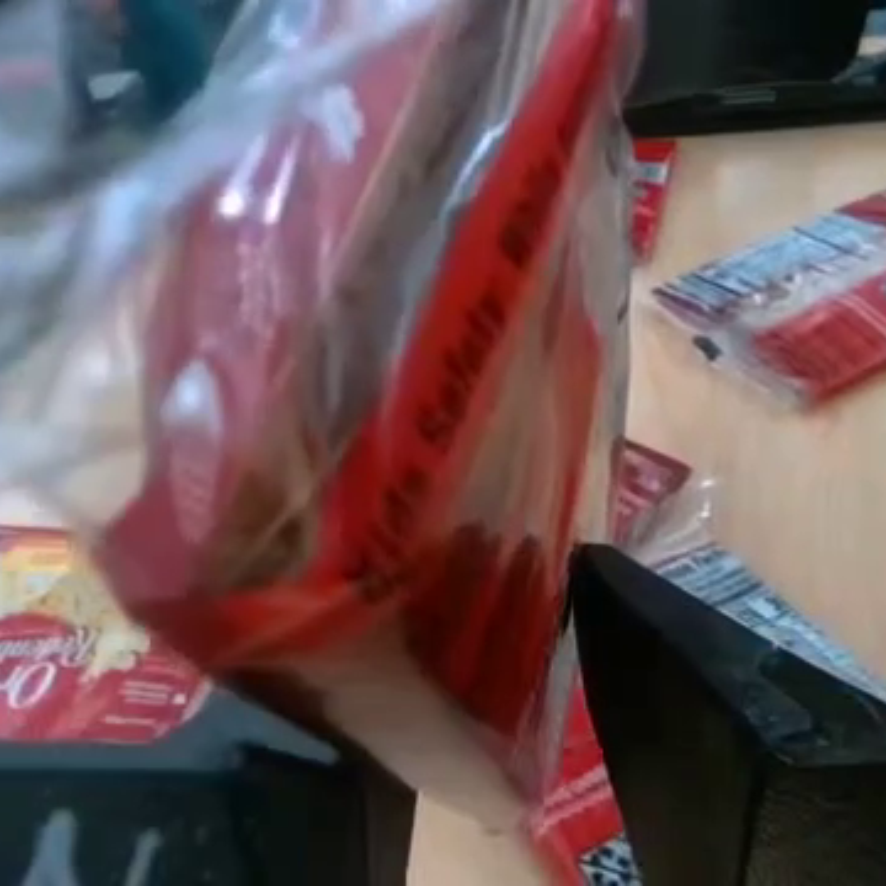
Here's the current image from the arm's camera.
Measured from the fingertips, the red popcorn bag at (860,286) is 31 centimetres away.
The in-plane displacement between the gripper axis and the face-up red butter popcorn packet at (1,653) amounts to 16 centimetres to the left and 10 centimetres down.
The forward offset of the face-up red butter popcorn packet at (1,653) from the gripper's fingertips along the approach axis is 13 centimetres.
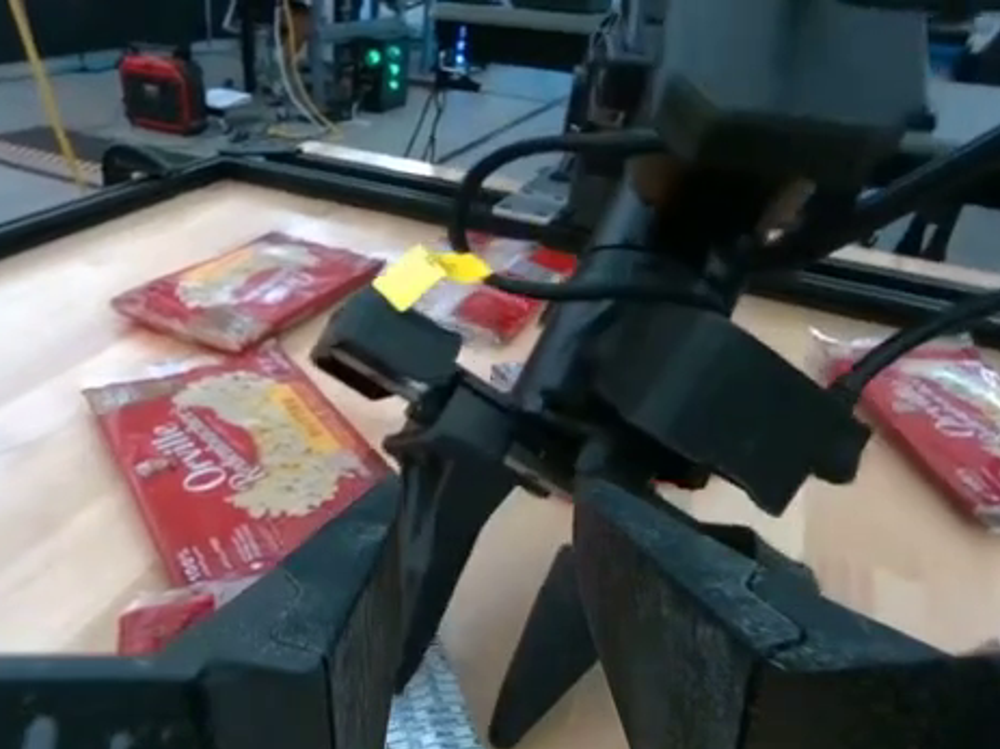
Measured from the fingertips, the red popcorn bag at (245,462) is 21 centimetres away.
